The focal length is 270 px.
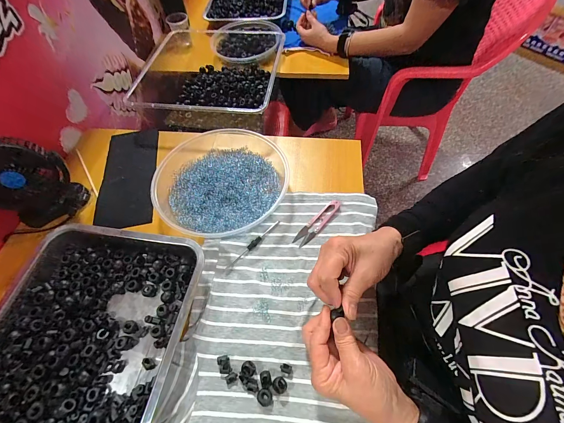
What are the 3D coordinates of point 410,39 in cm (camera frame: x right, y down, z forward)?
(32.2, -43.4, 67.6)

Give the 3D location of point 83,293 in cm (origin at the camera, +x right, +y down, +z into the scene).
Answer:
(-28.4, 11.7, 38.5)

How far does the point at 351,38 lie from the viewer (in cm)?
73.4

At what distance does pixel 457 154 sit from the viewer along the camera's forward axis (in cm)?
123.6

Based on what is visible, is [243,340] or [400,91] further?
[400,91]

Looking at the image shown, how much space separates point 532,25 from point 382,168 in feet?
2.075

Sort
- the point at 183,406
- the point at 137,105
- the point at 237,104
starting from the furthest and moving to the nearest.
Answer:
the point at 237,104 → the point at 137,105 → the point at 183,406

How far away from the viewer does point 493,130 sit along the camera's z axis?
1306mm

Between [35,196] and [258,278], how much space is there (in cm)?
38.7

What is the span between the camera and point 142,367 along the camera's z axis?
339mm

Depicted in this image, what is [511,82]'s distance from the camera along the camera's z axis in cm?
152.8

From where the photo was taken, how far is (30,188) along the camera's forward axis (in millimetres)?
422

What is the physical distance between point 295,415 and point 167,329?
7.55 inches

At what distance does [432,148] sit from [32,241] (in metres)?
1.208

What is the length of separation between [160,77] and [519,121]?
1619mm

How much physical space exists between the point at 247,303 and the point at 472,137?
1.402 metres

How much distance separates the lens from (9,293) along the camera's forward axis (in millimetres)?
389

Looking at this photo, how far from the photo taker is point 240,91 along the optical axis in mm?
639

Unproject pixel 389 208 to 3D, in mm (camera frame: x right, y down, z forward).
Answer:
(434, -10, 1087)

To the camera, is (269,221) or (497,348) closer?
(497,348)

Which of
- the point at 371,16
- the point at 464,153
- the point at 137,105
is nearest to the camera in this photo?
the point at 137,105

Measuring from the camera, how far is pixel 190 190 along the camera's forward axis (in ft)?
1.541
